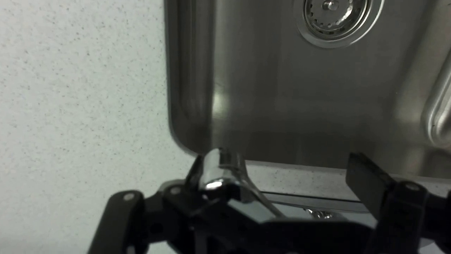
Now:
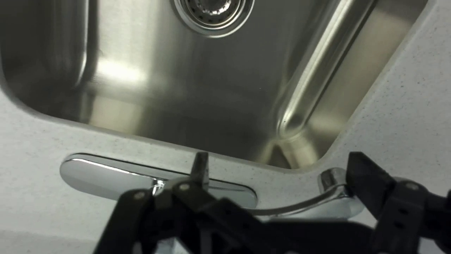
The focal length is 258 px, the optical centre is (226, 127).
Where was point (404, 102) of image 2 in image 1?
out of view
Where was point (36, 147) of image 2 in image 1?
hidden
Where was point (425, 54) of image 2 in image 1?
out of view
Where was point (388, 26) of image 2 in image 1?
out of view
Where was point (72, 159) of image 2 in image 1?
hidden
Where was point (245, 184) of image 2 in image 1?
hidden
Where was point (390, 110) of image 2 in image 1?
out of view
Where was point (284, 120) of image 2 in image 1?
[434, 123]
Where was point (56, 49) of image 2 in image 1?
[191, 93]
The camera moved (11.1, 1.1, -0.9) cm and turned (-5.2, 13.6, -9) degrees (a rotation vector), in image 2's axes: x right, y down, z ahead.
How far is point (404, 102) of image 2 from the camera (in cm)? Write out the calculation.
In image 1: out of view, so can't triangulate
Estimated depth ~ 30.3 cm
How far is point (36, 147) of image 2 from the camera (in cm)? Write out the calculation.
In image 1: hidden, so can't triangulate
Estimated depth ~ 30.4 cm
